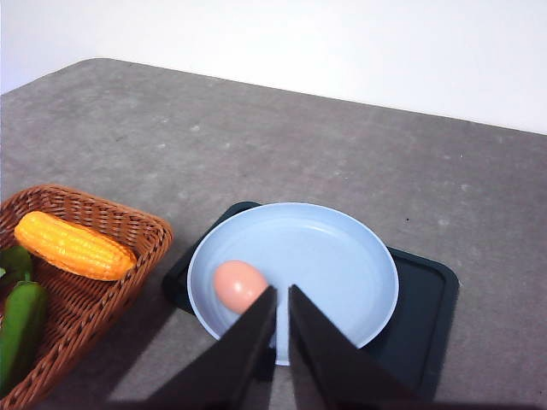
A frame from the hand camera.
What depth would a depth sensor at the camera report for point column 91, row 243?
Answer:
37.5 centimetres
Please tell me whether point column 189, row 31 or point column 178, row 279 is farther from the camera.
Answer:
Point column 189, row 31
how far is point column 91, row 243 from point column 283, row 191 in real life
Answer:
24.2 centimetres
Going by depth from the camera, is point column 283, row 191 the nearer one relative to point column 165, row 374?
Answer:
No
Need to know if point column 275, row 119 is further from the camera than point column 104, row 380.
Answer:
Yes
Using depth, how far is point column 178, row 279 from point column 189, row 31?
Answer:
59.5 centimetres
What is the Euclidean distance between point column 104, row 380 and point column 275, row 119?
Answer:
48.6 centimetres
